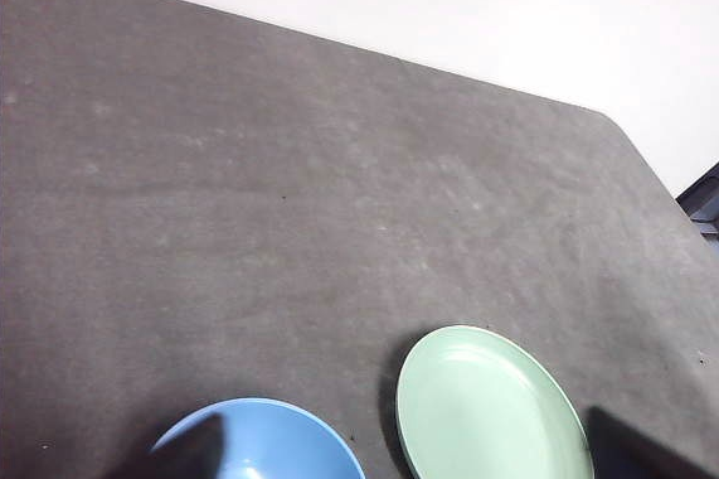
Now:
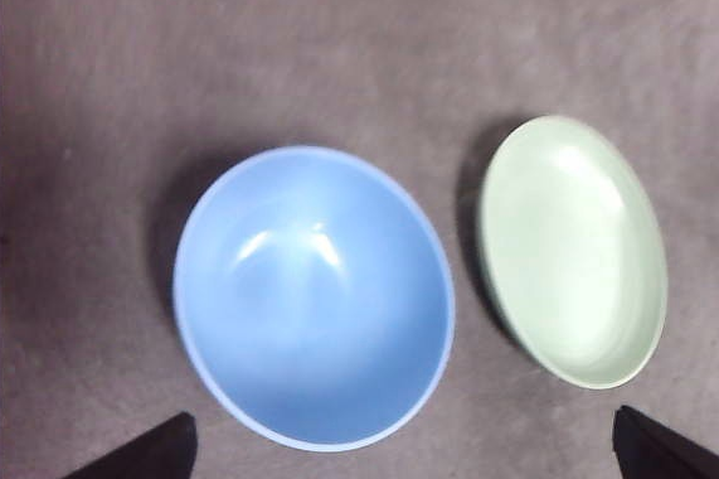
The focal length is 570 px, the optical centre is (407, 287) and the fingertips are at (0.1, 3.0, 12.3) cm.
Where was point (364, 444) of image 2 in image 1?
out of view
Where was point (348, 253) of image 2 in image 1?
out of view
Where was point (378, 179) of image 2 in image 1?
[298, 415]
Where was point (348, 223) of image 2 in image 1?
[276, 455]
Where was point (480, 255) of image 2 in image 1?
[407, 458]
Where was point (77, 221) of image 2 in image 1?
out of view
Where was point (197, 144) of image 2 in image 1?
[150, 416]
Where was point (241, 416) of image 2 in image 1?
out of view
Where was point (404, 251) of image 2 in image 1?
[327, 470]
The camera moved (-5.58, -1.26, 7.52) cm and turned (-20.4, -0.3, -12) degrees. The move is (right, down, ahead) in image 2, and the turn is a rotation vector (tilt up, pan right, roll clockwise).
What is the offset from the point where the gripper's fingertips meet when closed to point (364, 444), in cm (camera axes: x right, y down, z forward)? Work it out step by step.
Match in image 1: out of view, so can't triangulate
Depth by eye ~ 25.9 cm
Right of the camera = (x - centre x) * depth / focal length = (364 - 407) * 25.9 / 570 = -2.0 cm
Down from the camera = (y - centre y) * depth / focal length = (444 - 287) * 25.9 / 570 = 7.1 cm
From the fingertips = (right, down, depth) - fingertips = (-2.0, 7.1, 25.9) - (0.1, 3.0, 12.3) = (-2.1, 4.1, 13.6) cm
Between the fingers? no
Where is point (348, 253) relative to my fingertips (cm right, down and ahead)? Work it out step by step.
Match in image 1: out of view, so can't triangulate
Depth by eye ~ 31.2 cm
Right of the camera = (x - centre x) * depth / focal length = (348 - 407) * 31.2 / 570 = -3.2 cm
Down from the camera = (y - centre y) * depth / focal length = (253 - 287) * 31.2 / 570 = -1.9 cm
From the fingertips = (right, down, depth) - fingertips = (-3.2, -1.9, 31.2) - (0.1, 3.0, 12.3) = (-3.3, -4.9, 18.9) cm
Between the fingers? no
